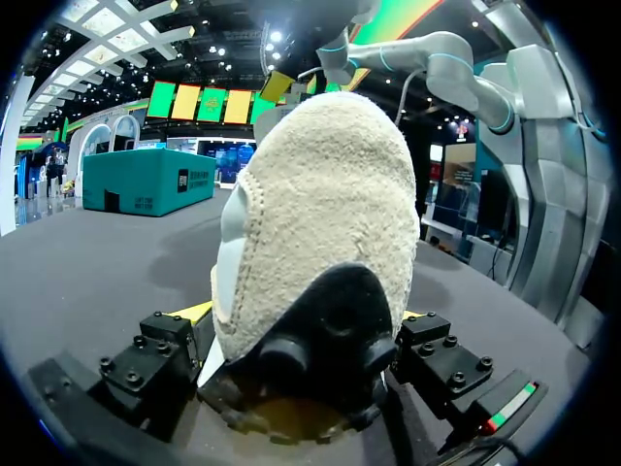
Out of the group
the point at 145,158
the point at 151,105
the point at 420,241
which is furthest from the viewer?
the point at 151,105

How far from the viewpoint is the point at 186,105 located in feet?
14.704

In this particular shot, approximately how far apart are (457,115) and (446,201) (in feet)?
9.569

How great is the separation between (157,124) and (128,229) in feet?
21.809

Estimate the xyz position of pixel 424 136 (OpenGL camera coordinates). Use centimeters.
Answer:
(180.0, 139.6, -240.7)

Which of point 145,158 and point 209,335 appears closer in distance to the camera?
point 209,335

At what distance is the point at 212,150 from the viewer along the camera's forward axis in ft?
17.608

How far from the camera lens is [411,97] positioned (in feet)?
14.691

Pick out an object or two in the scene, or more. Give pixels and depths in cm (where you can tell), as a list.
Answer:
- grey table (88, 267)
- shoe (325, 223): 5.4 cm
- teal shoebox (147, 179): 31.9 cm

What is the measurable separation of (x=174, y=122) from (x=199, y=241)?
655.7cm

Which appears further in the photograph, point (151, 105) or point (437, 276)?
point (151, 105)

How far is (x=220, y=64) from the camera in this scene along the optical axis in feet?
14.239

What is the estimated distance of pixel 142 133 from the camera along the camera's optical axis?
433.8 centimetres

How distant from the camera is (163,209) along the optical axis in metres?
0.356

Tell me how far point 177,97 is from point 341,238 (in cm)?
686.2

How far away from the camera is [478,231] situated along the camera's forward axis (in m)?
1.469

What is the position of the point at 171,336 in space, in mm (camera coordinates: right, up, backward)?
(-51, -41, -60)

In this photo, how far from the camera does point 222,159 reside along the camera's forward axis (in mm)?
5664
